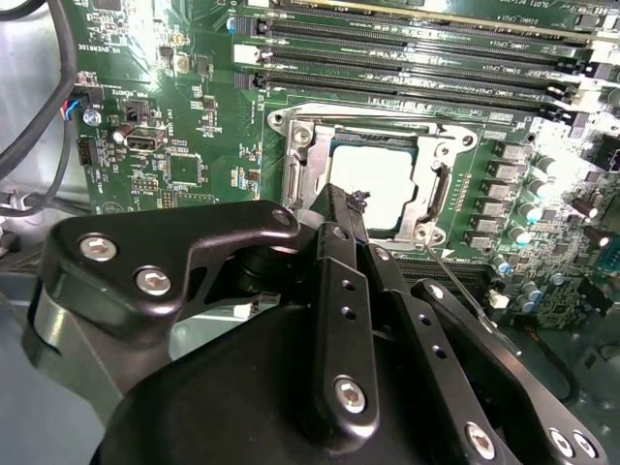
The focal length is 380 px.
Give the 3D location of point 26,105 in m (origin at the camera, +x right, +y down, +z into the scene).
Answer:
(-0.141, -0.063, 0.190)

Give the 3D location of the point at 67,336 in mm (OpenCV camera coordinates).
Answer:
(-44, 20, 70)

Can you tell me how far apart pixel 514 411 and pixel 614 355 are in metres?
0.168

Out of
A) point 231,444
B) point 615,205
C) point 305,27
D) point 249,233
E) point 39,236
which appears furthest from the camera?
point 39,236

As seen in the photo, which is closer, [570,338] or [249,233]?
[249,233]

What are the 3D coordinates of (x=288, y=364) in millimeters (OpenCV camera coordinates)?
(-4, 26, 73)

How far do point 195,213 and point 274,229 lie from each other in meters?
0.022

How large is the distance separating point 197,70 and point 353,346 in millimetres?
148

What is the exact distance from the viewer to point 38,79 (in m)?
0.184

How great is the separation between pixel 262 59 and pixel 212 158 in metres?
0.054

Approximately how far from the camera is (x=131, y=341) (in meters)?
0.068

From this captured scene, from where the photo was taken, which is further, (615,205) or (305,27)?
(615,205)

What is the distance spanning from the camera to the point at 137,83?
17.4 cm

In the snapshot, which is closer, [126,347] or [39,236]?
[126,347]

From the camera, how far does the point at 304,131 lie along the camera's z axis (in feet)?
0.588

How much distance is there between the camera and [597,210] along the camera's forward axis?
19.7 cm

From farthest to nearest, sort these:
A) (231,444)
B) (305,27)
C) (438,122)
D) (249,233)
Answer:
(438,122), (305,27), (249,233), (231,444)

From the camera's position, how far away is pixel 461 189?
20.2cm

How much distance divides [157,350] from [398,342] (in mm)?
53

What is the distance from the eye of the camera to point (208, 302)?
0.101m

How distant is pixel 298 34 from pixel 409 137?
69 mm

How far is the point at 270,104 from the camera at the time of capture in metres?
0.179

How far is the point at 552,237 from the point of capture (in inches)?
8.59
